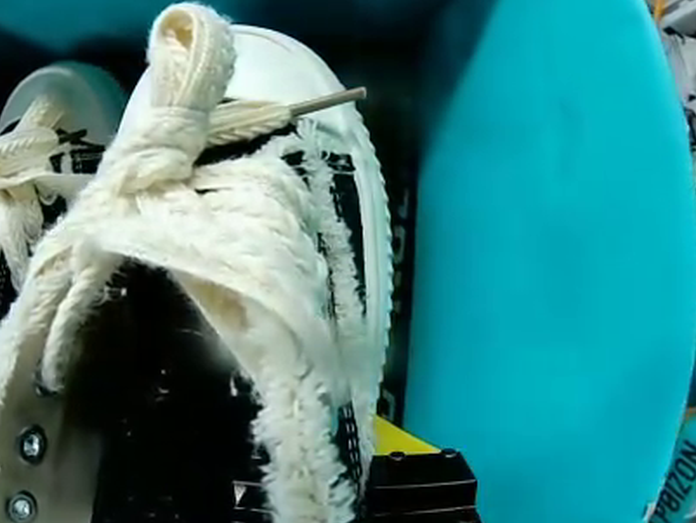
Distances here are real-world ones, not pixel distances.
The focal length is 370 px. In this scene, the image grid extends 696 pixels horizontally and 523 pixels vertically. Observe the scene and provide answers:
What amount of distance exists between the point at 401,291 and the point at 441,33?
0.422 feet

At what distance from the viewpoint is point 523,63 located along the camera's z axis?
9.5cm

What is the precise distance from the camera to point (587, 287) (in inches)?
2.88

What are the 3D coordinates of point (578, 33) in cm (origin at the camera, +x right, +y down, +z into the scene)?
(6.1, -6.3, 7.0)

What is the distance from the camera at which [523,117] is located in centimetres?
9.7

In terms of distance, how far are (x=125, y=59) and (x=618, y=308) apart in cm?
26.4

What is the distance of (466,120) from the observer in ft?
0.425

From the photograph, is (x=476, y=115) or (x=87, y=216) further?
(x=476, y=115)

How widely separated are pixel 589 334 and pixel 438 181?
0.094 metres

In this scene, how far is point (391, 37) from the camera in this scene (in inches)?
7.09

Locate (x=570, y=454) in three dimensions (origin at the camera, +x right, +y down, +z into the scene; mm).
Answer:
(55, 47, 69)

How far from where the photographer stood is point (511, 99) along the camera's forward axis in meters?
0.103

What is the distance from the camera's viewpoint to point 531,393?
0.287 ft

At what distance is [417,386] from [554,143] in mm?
113

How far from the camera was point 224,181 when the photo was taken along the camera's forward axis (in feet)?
0.242

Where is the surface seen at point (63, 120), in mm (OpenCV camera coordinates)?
(-121, -63, 113)

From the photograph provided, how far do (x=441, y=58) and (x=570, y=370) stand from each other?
0.142 meters

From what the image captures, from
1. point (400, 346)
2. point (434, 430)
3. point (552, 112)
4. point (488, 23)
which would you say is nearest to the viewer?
point (552, 112)

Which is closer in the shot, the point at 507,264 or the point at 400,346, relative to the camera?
the point at 507,264

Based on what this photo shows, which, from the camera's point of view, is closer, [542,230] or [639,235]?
[639,235]

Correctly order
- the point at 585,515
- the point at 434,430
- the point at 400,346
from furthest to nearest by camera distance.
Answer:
the point at 400,346 > the point at 434,430 > the point at 585,515

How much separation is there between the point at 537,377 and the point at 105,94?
0.219 meters

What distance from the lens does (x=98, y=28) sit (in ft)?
0.466
